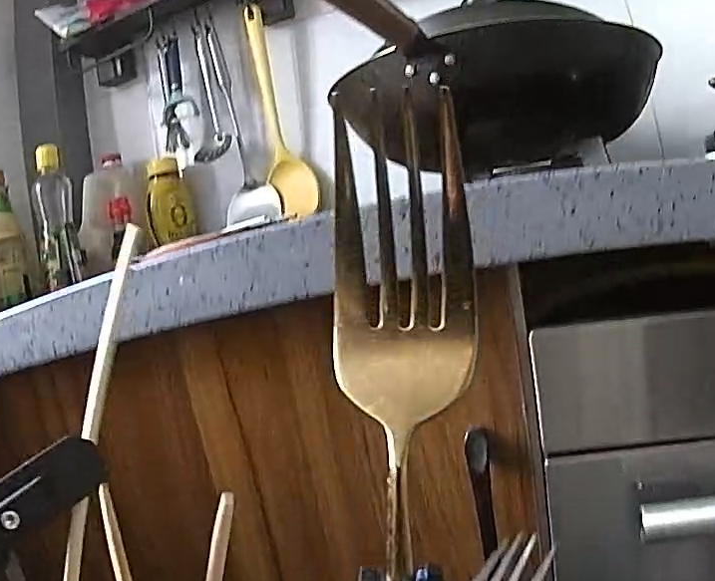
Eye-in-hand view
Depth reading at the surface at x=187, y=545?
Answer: 410 mm.
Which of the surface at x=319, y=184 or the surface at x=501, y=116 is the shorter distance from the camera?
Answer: I'd say the surface at x=501, y=116.
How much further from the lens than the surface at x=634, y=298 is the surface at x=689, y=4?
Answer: Just about 431 mm.
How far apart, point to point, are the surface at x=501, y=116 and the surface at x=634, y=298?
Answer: Estimated: 255 mm.
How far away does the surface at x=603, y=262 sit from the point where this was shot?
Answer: 363 mm.
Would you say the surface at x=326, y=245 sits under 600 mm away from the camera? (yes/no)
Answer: Yes.
